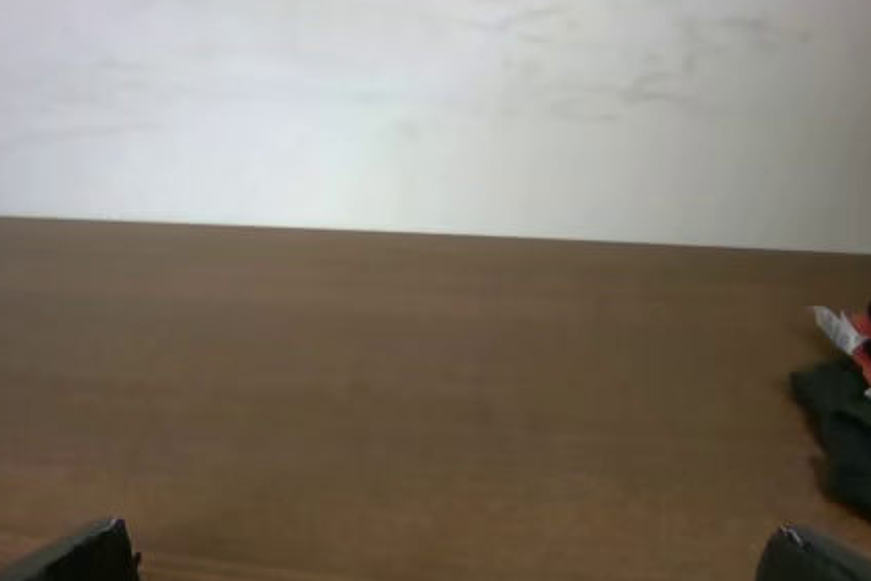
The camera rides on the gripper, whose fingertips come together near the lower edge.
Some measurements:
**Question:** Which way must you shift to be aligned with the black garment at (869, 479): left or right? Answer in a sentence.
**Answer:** From the hand's current position, the black garment at (869, 479) is to the right.

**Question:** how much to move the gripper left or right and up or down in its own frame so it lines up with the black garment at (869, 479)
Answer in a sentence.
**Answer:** In the end effector's frame, pointing the fingers straight at the black garment at (869, 479) calls for a shift of 215 mm to the right and 146 mm down.

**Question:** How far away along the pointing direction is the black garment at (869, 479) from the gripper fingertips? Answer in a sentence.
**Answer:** In the gripper's forward direction, the gap from the tips to the black garment at (869, 479) measures 201 mm.

